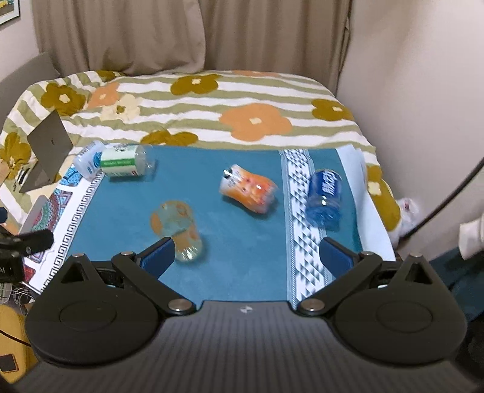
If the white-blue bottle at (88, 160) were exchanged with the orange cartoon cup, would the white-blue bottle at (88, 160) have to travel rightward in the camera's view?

yes

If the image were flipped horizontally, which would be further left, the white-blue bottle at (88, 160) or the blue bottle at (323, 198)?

the blue bottle

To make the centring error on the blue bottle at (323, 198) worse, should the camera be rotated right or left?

left

